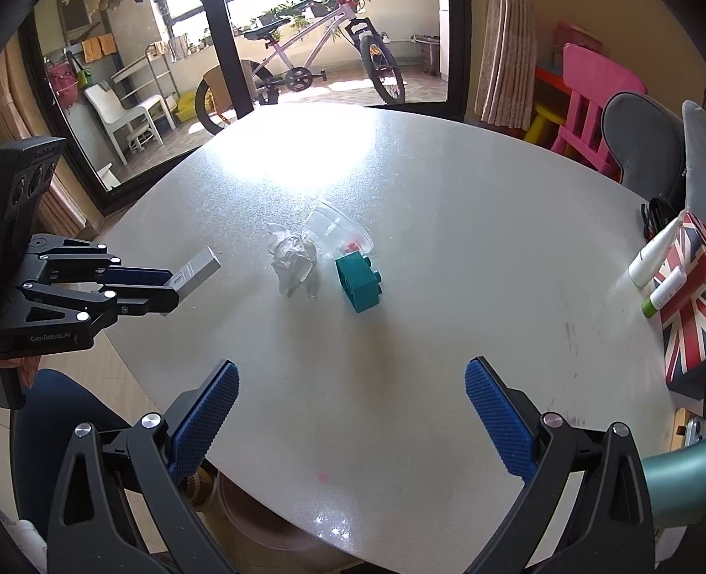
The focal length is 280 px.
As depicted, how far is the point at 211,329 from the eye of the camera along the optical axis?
0.219m

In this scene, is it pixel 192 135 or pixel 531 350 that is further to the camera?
pixel 192 135

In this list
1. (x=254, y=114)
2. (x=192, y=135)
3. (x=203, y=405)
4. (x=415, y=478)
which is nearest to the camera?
(x=203, y=405)

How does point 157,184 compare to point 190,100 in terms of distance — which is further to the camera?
point 190,100

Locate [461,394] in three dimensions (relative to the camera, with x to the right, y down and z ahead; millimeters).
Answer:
(73, 72, 170)

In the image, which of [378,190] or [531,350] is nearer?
[531,350]

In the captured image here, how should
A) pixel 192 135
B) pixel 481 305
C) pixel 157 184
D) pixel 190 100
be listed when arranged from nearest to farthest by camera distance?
pixel 481 305 < pixel 157 184 < pixel 192 135 < pixel 190 100

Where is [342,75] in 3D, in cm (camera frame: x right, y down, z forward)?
(-9.5, -196.0, 206.4)

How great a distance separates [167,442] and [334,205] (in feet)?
0.877

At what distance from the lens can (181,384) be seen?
0.632 ft

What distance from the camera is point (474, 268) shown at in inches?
8.88

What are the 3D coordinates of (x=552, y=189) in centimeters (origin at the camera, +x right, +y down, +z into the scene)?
(25.7, -12.4, 27.8)

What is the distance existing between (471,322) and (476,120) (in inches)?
55.28

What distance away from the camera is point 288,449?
161 millimetres

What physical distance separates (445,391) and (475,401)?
0.256 ft

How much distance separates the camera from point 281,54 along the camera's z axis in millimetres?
1087

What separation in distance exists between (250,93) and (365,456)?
1451 mm

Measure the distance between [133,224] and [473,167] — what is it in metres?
0.508

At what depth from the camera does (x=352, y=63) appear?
202.9 centimetres

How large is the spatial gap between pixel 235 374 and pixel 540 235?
28.9 cm

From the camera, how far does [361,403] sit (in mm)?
176

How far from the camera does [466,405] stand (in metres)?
0.165

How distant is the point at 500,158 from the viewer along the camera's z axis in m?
0.319
